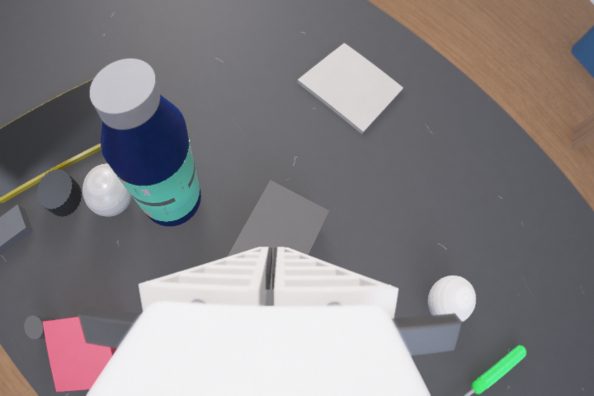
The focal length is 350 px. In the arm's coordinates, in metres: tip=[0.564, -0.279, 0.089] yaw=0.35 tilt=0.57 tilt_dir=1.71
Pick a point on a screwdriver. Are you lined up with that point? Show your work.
Screwdriver: at (497, 370)
Going straight down, the gripper lands at: (260, 275)
Error right in the picture ≈ 0.207 m
Error up in the picture ≈ -0.088 m
Picture right, in the arm's axes = (cos(yaw), sin(yaw)) = (cos(0.35), sin(0.35)) = (0.939, 0.343)
Picture up, in the arm's axes = (-sin(yaw), cos(yaw)) = (-0.343, 0.939)
Move = error right × picture right + error up × picture up = 0.207 × (0.939, 0.343) + (-0.088) × (-0.343, 0.939) = (0.225, -0.012) m
Goal = tip + move = (0.564, -0.279) + (0.225, -0.012) = (0.789, -0.291) m
Length of the move = √(0.225² + (-0.012)²) = 0.225 m
Lined up (within 0.02 m)? 0.225 ≥ 0.02, so no
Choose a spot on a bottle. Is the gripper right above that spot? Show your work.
Bottle: at (146, 142)
Going straight down, the gripper lands at: (260, 275)
Error right in the picture ≈ -0.061 m
Error up in the picture ≈ 0.048 m
Picture right, in the arm's axes = (cos(yaw), sin(yaw)) = (cos(0.35), sin(0.35)) = (0.939, 0.343)
Picture up, in the arm's axes = (-sin(yaw), cos(yaw)) = (-0.343, 0.939)
Move = error right × picture right + error up × picture up = -0.061 × (0.939, 0.343) + 0.048 × (-0.343, 0.939) = (-0.074, 0.024) m
Goal = tip + move = (0.564, -0.279) + (-0.074, 0.024) = (0.490, -0.255) m
Length of the move = √((-0.074)² + 0.024²) = 0.078 m
Lined up (within 0.02 m)? 0.078 ≥ 0.02, so no
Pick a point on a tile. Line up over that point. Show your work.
Tile: at (351, 87)
Going straight down, the gripper lands at: (260, 275)
Error right in the picture ≈ 0.084 m
Error up in the picture ≈ 0.182 m
Picture right, in the arm's axes = (cos(yaw), sin(yaw)) = (cos(0.35), sin(0.35)) = (0.939, 0.343)
Picture up, in the arm's axes = (-sin(yaw), cos(yaw)) = (-0.343, 0.939)
Move = error right × picture right + error up × picture up = 0.084 × (0.939, 0.343) + 0.182 × (-0.343, 0.939) = (0.016, 0.200) m
Goal = tip + move = (0.564, -0.279) + (0.016, 0.200) = (0.580, -0.079) m
Length of the move = √(0.016² + 0.200²) = 0.201 m
Already lined up (within 0.02 m)? 0.201 ≥ 0.02, so no
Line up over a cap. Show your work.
Cap: at (58, 193)
Going straight down, the gripper lands at: (260, 275)
Error right in the picture ≈ -0.160 m
Error up in the picture ≈ 0.053 m
Picture right, in the arm's axes = (cos(yaw), sin(yaw)) = (cos(0.35), sin(0.35)) = (0.939, 0.343)
Picture up, in the arm's axes = (-sin(yaw), cos(yaw)) = (-0.343, 0.939)
Move = error right × picture right + error up × picture up = -0.160 × (0.939, 0.343) + 0.053 × (-0.343, 0.939) = (-0.168, -0.005) m
Goal = tip + move = (0.564, -0.279) + (-0.168, -0.005) = (0.396, -0.284) m
Length of the move = √((-0.168)² + (-0.005)²) = 0.168 m
Already lined up (within 0.02 m)? 0.168 ≥ 0.02, so no
